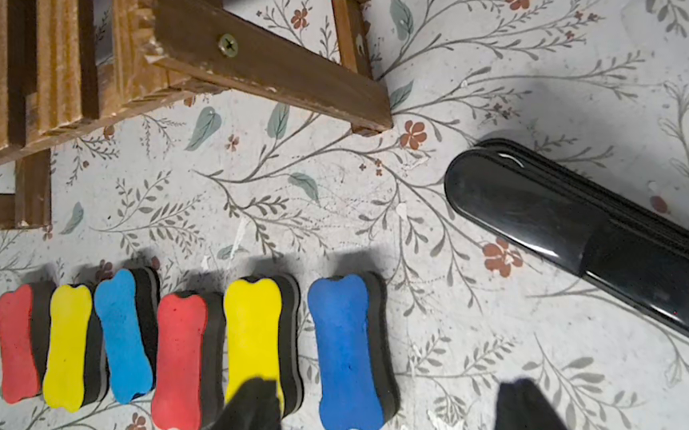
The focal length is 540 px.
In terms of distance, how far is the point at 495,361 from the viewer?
27.7 cm

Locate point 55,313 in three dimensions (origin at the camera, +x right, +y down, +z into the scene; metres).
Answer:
(-0.192, 0.056, 0.400)

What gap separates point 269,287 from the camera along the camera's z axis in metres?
0.32

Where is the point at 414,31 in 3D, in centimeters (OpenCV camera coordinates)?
(4.0, -9.9, 29.5)

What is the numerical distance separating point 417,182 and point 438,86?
51mm

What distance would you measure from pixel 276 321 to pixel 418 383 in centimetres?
8.2

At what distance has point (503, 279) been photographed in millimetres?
274

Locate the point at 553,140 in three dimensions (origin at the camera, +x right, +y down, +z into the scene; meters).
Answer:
(0.105, -0.035, 0.260)

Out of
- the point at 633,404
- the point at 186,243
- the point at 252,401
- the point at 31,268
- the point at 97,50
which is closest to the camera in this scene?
the point at 252,401

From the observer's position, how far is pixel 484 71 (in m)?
0.28

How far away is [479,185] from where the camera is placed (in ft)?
0.71

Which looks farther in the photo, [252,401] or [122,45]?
[122,45]

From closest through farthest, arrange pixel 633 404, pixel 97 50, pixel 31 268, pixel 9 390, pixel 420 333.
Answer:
pixel 97 50 < pixel 633 404 < pixel 420 333 < pixel 9 390 < pixel 31 268

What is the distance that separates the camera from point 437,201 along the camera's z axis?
0.952ft

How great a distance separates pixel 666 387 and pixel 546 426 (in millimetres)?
197

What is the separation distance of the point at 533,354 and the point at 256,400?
0.21 metres

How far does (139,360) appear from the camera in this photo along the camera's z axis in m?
0.36

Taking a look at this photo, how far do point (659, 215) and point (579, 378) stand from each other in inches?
3.12

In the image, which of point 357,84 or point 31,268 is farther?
point 31,268

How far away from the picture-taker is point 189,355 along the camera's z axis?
0.34m

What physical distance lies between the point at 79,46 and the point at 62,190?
0.26 metres

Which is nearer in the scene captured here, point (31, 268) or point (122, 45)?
point (122, 45)

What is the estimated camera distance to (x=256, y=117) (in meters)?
0.35
